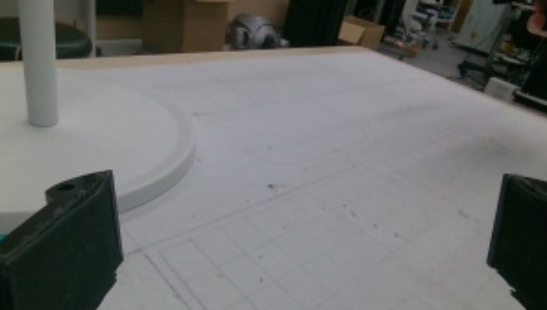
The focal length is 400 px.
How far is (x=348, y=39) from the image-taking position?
2730 mm

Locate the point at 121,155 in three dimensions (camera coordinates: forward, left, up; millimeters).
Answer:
(260, 100, -1)

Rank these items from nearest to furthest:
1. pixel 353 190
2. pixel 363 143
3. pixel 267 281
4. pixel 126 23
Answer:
pixel 267 281, pixel 353 190, pixel 363 143, pixel 126 23

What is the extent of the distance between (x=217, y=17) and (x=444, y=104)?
1.99m

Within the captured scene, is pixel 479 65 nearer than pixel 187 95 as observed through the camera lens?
No

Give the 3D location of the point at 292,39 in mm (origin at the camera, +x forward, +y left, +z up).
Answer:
(3159, -149, 897)

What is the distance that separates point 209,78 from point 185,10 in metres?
1.91

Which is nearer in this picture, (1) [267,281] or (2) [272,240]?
(1) [267,281]

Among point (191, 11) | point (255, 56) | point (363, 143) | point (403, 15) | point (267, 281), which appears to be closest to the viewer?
point (267, 281)

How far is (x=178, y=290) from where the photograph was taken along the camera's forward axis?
187mm

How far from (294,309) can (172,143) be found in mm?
152

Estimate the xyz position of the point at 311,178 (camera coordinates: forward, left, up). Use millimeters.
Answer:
(309, -29, -18)

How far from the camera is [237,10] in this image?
3.01 meters

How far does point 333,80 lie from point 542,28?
247 millimetres

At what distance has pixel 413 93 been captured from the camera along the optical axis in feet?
1.96

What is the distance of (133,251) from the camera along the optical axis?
203 mm

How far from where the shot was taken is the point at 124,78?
1.345ft

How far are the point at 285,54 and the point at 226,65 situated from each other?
151mm

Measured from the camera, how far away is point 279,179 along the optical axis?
0.974 feet

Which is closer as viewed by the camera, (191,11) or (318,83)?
(318,83)

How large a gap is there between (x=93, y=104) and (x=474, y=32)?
4.09 metres

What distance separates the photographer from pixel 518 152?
46.4 cm

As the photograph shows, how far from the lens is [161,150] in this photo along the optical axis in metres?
0.28
